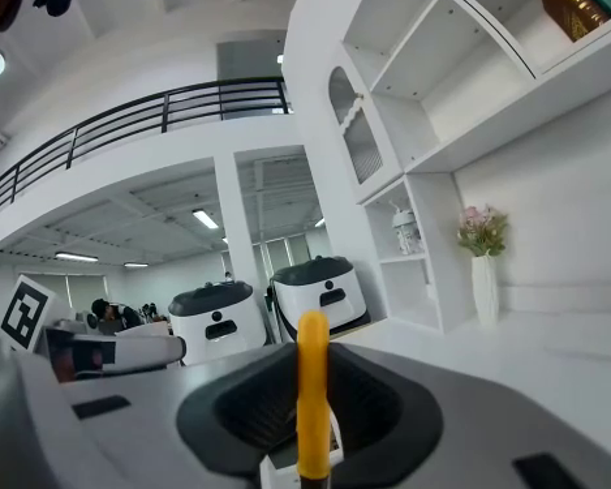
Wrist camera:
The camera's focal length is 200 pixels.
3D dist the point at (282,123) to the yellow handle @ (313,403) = 252 cm.
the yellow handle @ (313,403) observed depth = 10 cm.
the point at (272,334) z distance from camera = 125 cm.
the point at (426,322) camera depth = 60 cm.
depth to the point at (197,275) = 572 cm.
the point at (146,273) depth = 527 cm.
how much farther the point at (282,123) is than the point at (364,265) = 68 cm.
